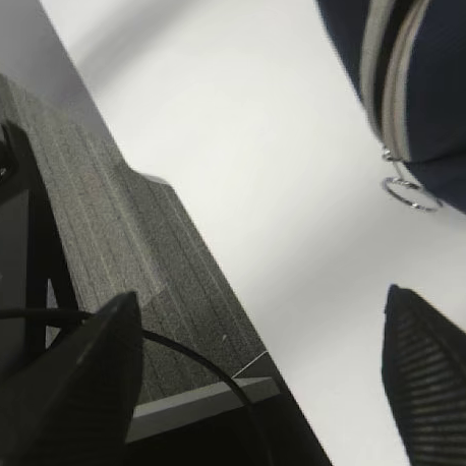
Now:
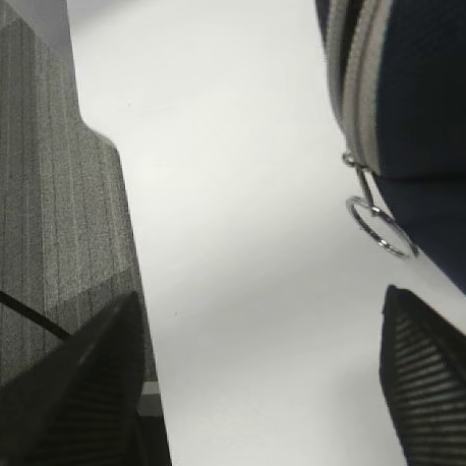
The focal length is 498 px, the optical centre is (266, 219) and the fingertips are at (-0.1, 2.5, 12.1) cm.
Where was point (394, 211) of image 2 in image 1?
[423, 182]
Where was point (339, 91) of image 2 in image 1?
[376, 110]
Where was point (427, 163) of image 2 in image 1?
[445, 147]
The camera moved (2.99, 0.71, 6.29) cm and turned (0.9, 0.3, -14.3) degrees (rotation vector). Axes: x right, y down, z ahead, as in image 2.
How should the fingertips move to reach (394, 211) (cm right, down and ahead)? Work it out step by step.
Same point in image 1: (423, 182)
Lens distortion: small
Without the rotation = (423, 182) rotated by (-0.9, -0.3, 14.3) degrees = (423, 229)
Disparity in x = 423 - 394 = 29 px
Pixels from centre = 423 - 266 = 157 px
Depth = (focal length × move right - pixels from centre × move ahead) / disparity = (498 × 2.99 - 157 × 6.29) / 29 = (1489.02 - 987.53) / 29 = 501.49 / 29 = 17.3 cm
Right of the camera = (x - centre x) × depth / focal length = (394 - 266) × 17.3 / 498 = 4.4 cm
Down from the camera = (y - centre y) × depth / focal length = (211 - 219) × 17.3 / 498 = -0.3 cm
From the fingertips = (right, down, depth) - fingertips = (4.4, -0.3, 17.3) - (-0.1, 2.5, 12.1) = (4.5, -2.8, 5.2) cm
Is that point where the fingertips would close? no
